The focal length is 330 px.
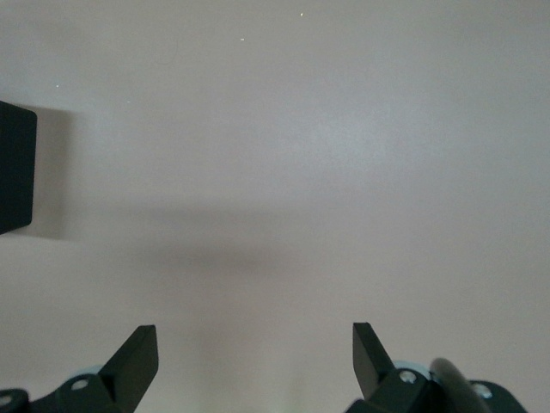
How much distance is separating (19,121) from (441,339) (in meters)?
0.882

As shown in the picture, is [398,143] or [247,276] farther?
[247,276]

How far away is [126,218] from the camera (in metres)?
0.649

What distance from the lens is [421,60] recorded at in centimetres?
58.9

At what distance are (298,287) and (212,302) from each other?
0.570 ft

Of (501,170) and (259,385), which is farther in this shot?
(259,385)

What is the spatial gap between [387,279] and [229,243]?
0.311m

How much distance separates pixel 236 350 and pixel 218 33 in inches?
24.04

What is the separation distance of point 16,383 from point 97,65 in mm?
679

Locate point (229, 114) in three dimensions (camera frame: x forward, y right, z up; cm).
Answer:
(61.5, -8.9, 17.4)

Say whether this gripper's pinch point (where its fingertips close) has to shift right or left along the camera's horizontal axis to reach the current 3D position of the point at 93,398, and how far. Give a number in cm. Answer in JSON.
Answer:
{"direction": "left", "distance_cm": 4.4}

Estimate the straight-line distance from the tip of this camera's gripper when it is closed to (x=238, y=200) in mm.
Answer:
480

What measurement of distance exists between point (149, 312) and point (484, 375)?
2.231 feet

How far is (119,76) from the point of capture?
0.616m

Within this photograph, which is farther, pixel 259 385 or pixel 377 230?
pixel 259 385

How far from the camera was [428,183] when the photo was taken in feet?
2.015

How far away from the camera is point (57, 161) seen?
641mm

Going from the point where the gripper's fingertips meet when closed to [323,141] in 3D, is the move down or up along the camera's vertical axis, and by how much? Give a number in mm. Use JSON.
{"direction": "up", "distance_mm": 182}

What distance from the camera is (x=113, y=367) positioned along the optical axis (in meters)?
0.114

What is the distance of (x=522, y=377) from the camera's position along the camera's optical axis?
2.136 ft

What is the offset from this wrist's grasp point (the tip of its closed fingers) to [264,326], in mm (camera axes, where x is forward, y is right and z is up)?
(499, -15, -177)

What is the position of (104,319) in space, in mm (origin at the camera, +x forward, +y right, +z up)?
(677, -355, -229)

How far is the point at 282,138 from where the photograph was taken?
2.023 feet

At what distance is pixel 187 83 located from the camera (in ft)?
2.008

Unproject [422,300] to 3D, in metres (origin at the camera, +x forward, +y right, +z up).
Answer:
(0.641, 0.281, -0.180)
